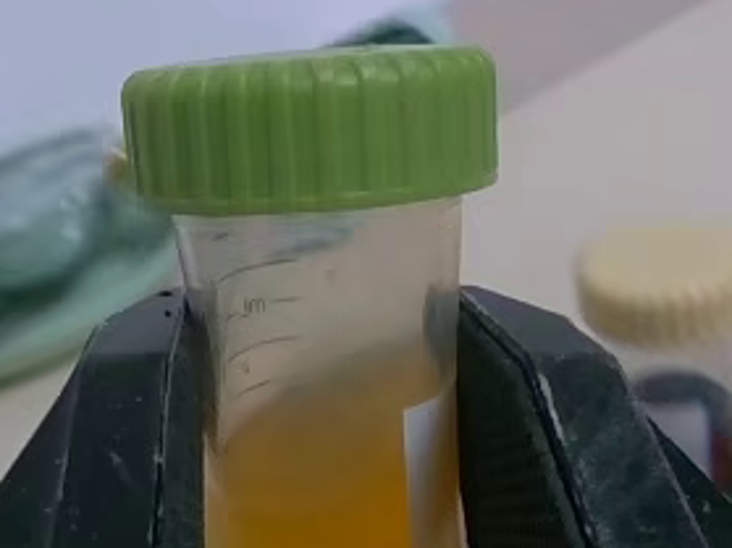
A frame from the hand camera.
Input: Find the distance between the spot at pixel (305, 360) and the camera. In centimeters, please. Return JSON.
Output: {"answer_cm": 8.8}
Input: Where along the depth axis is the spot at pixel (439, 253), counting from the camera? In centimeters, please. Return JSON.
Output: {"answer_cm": 9.0}
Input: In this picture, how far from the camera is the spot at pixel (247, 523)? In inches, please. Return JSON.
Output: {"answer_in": 3.7}
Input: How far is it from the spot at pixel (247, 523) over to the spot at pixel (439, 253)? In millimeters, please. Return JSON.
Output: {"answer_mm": 30}
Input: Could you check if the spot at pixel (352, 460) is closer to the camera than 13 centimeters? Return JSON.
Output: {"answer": true}
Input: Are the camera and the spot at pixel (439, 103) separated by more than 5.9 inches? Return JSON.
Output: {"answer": false}
